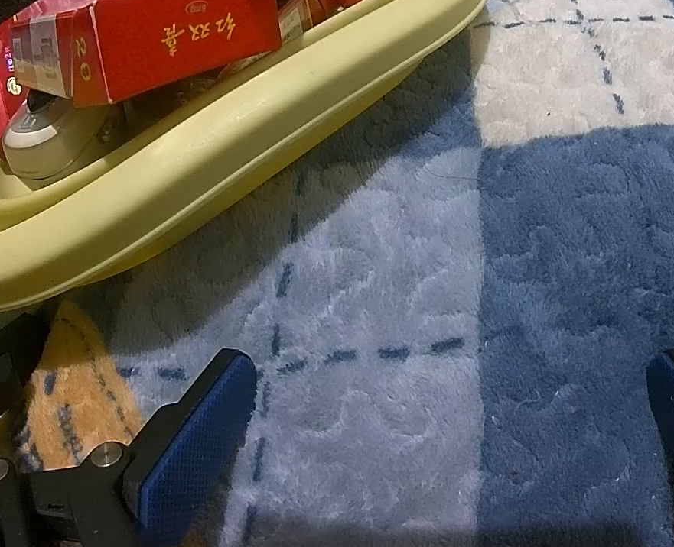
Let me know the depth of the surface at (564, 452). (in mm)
approximately 95 mm
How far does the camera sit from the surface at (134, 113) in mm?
approximately 149 mm
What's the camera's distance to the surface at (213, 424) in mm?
approximately 96 mm
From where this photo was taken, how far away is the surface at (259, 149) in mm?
approximately 114 mm
